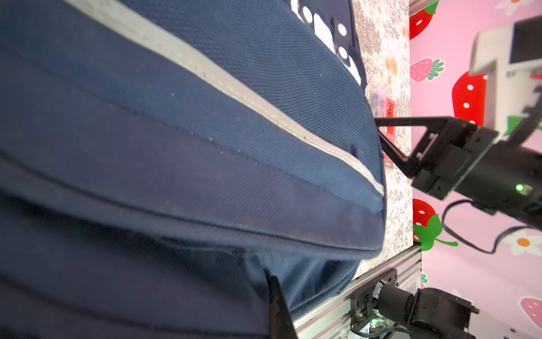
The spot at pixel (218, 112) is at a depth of 2.5 inches.
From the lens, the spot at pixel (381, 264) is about 18.2 inches away.
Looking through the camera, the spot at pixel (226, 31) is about 2.8 inches away.
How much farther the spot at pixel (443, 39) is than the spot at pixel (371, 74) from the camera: 5.2 inches.
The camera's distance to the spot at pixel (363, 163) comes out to 5.5 inches.
